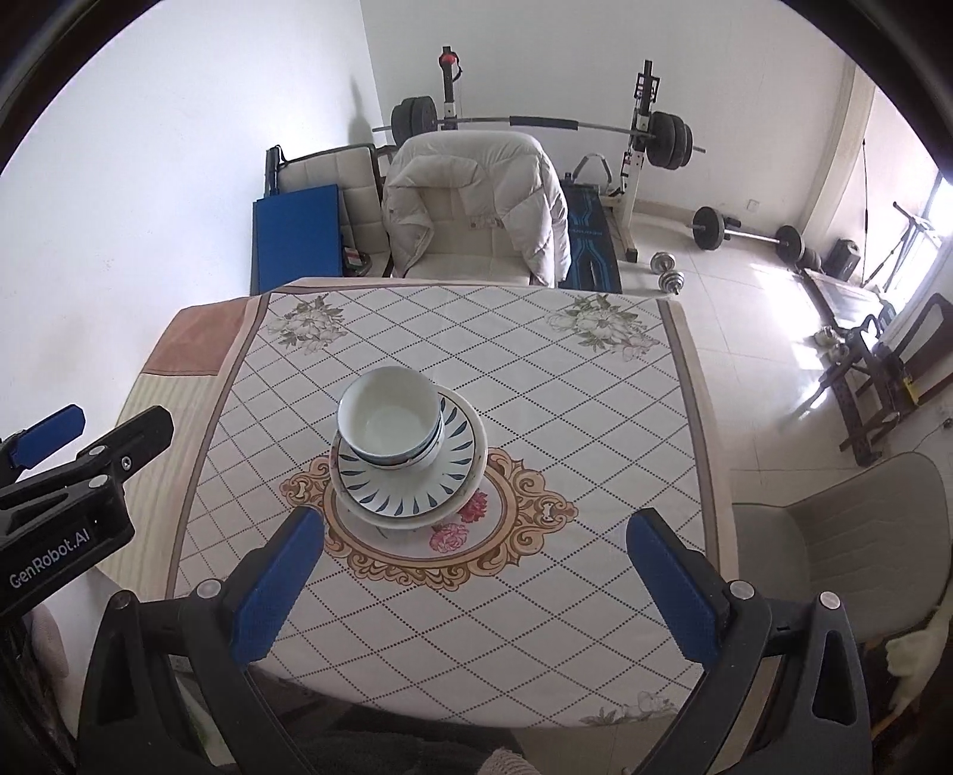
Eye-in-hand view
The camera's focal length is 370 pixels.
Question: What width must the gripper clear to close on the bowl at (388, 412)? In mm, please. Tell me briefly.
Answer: The bowl at (388, 412) measures 116 mm across.

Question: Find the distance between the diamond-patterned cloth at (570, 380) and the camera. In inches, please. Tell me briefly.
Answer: The estimated depth of the diamond-patterned cloth at (570, 380) from the camera is 21.3 in.

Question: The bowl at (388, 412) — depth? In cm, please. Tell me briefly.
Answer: The bowl at (388, 412) is at a depth of 43.0 cm.

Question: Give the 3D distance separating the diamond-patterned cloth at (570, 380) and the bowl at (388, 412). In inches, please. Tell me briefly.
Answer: The Euclidean distance from the diamond-patterned cloth at (570, 380) to the bowl at (388, 412) measures 10.8 in.

